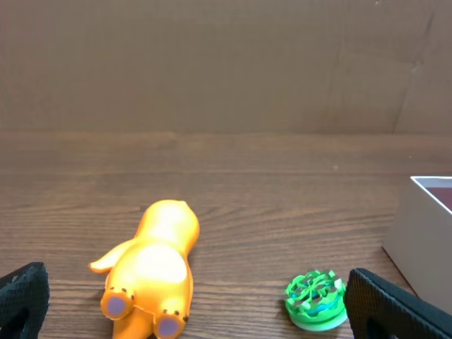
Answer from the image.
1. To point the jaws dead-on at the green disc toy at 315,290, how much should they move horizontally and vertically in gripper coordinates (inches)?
Move the gripper 3.7in to the right and 4.9in down.
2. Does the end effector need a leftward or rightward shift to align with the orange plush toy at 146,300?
Left, judging by the image.
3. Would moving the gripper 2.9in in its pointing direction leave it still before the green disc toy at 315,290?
Yes.
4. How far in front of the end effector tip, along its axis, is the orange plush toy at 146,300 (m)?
The orange plush toy at 146,300 is 0.078m ahead.
